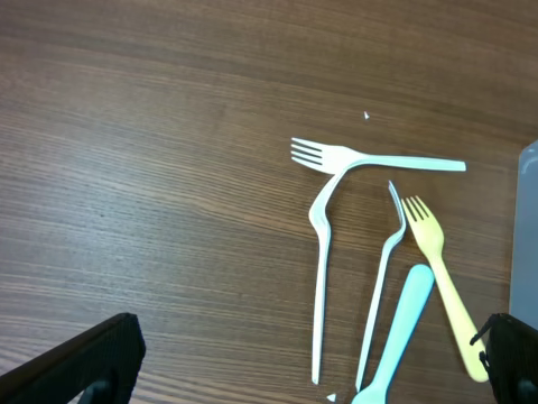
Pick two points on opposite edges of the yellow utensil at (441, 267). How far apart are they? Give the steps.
Real span ≈ 16.0 cm
Edge pixels: (414, 197), (485, 380)
Span in pixels = sqrt((485 - 414)^2 + (380 - 197)^2) = 196 px
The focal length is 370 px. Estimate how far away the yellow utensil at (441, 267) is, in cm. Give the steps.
Distance from the camera = focal length * real span / span in pixels = 370 * 16.0 / 196 = 30.2 cm
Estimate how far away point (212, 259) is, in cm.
28.9
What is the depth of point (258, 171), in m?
0.314
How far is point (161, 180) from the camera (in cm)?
30.1
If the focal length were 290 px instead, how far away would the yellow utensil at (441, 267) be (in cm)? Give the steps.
Distance from the camera = focal length * real span / span in pixels = 290 * 16.0 / 196 = 23.7 cm
